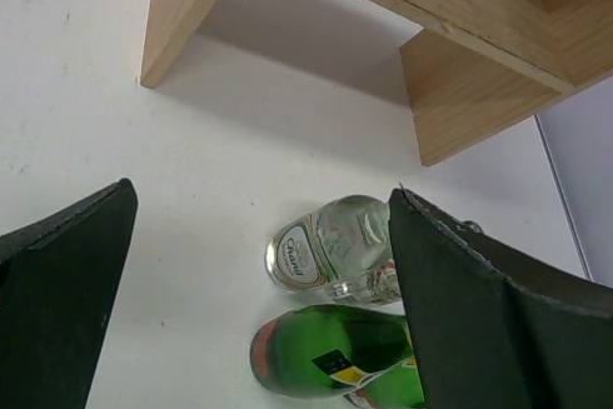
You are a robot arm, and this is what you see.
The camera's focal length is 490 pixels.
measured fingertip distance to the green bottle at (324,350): 9.1 inches
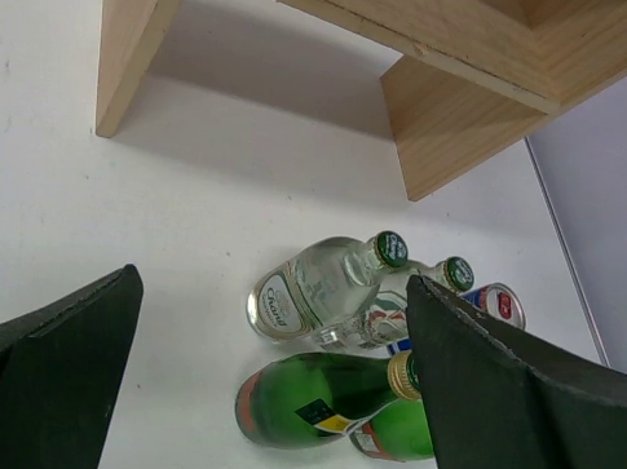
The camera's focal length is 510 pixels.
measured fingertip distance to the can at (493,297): 13.8 inches
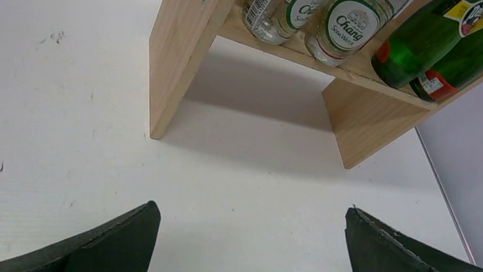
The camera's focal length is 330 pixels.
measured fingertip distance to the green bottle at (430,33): 14.2 inches
